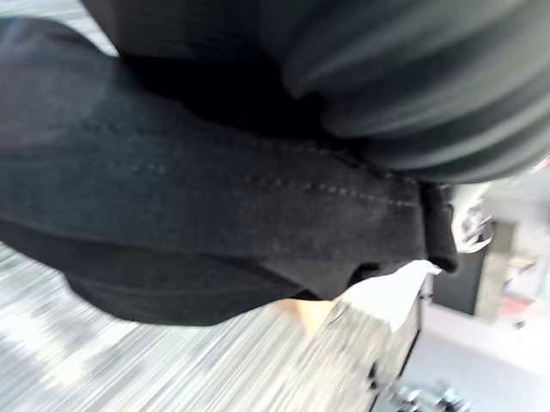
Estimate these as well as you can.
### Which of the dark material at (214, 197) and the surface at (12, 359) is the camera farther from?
The surface at (12, 359).

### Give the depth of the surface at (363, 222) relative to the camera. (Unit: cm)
8 centimeters.

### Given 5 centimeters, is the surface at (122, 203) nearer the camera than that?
No.

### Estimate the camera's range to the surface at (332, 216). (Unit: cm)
7 centimeters.

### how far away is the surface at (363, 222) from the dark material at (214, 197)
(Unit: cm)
4 centimeters.

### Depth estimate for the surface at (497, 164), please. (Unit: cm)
7 centimeters.

